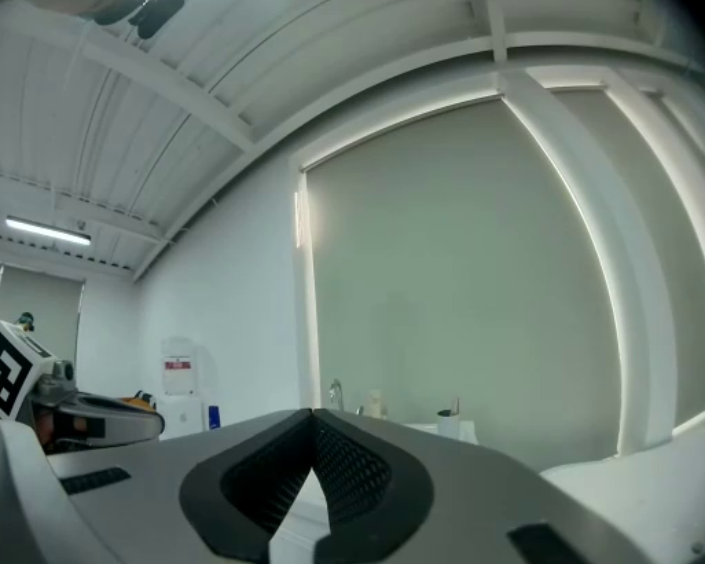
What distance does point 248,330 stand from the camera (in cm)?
114.8

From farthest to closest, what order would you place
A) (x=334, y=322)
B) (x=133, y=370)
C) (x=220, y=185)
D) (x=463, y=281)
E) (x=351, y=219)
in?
1. (x=133, y=370)
2. (x=220, y=185)
3. (x=351, y=219)
4. (x=334, y=322)
5. (x=463, y=281)

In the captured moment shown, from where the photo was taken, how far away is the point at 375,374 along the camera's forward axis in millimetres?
930

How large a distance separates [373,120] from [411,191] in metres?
0.617

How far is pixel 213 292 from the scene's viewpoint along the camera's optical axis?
1.431m

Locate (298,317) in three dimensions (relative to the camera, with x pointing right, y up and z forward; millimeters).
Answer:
(-277, -181, 1036)

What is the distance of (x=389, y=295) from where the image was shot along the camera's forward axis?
3.328 ft

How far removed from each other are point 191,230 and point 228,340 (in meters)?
1.657

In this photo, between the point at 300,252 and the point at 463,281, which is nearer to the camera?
the point at 463,281

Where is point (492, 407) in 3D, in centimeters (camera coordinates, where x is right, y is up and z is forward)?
(59.3, -49.0, 69.5)

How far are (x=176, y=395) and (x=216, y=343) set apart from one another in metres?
0.541

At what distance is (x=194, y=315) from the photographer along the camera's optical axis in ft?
4.927

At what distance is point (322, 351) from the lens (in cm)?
107.8

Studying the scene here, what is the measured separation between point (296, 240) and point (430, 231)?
726mm

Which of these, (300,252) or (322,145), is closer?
(300,252)

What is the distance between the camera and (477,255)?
2.925 feet

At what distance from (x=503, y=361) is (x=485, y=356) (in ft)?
0.251

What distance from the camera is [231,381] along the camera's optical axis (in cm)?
110.5

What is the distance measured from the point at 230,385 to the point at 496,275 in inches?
63.32

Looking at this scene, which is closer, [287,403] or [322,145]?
[287,403]

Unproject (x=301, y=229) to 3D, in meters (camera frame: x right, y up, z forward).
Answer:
(-0.310, 0.334, 1.252)

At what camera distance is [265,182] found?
1477 mm

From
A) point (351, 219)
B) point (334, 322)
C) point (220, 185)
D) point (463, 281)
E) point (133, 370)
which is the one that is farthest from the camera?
point (133, 370)
